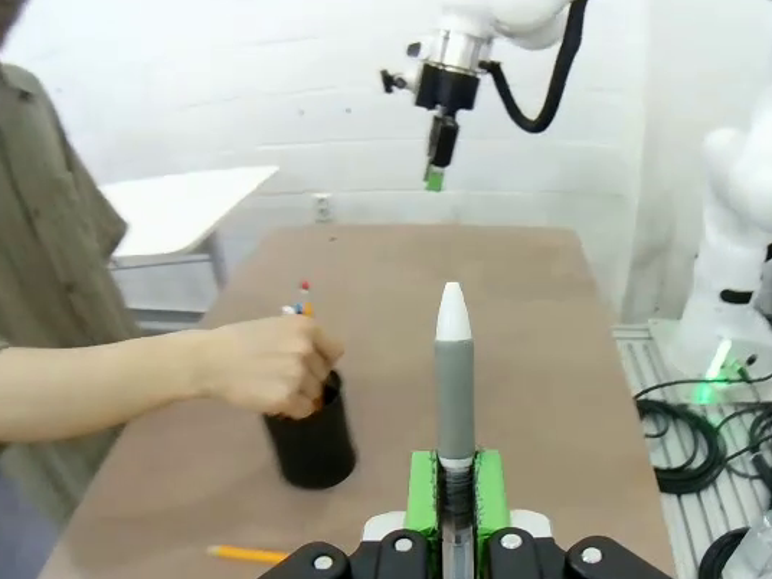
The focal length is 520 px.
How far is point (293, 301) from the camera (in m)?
0.753
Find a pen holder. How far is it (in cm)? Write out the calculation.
Position in the image: (314, 448)
Opposite edges: (274, 448), (345, 425)
Apparent size = √((345 - 274)² + (448 - 425)²) = 75 px
Actual size ≈ 6.9 cm
Depth = focal length · actual size / apparent size = 520 · 6.9 / 75 = 47.8 cm
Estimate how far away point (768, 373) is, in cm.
76.2
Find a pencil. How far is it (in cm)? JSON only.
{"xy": [225, 552], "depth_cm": 41.4}
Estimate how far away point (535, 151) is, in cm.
173.6
